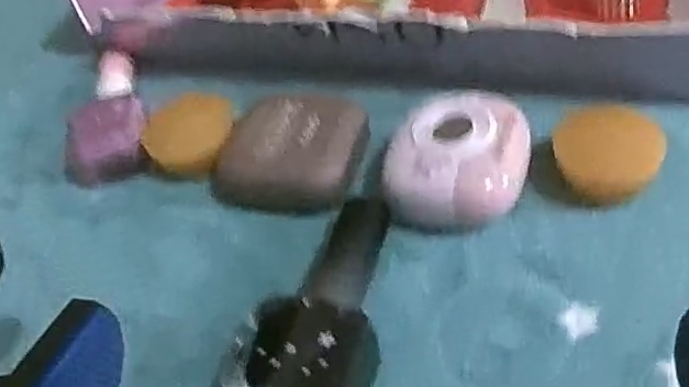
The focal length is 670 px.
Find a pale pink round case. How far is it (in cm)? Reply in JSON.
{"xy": [457, 175], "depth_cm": 19.9}
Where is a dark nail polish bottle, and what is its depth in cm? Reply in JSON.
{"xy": [313, 340], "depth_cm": 16.5}
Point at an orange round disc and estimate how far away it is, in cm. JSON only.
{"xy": [187, 131], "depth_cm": 24.4}
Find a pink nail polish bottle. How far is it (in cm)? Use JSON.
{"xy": [104, 131], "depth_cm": 24.8}
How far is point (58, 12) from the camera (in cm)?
37.7
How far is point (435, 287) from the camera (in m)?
0.20
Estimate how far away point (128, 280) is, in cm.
21.1
